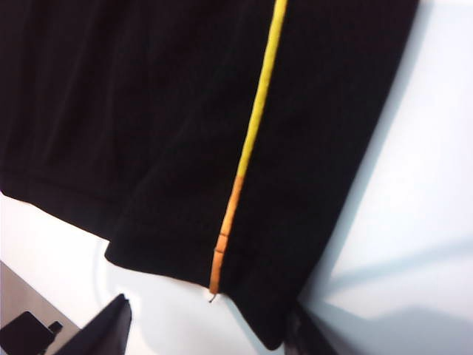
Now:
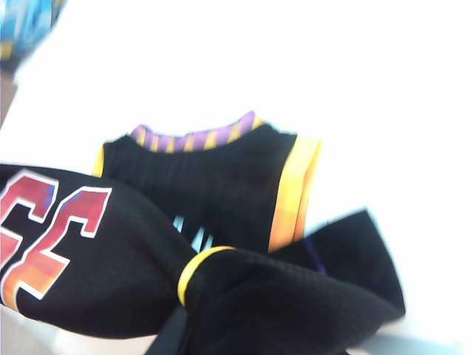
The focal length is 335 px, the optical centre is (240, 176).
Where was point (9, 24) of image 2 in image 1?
out of view
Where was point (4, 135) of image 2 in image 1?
out of view
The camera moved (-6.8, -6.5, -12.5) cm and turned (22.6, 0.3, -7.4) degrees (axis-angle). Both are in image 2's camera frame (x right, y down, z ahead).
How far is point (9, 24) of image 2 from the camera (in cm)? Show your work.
Match in image 1: out of view, so can't triangulate
Estimated depth ≈ 66.8 cm
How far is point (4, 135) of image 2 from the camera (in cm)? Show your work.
Match in image 1: out of view, so can't triangulate
Estimated depth ≈ 66.0 cm
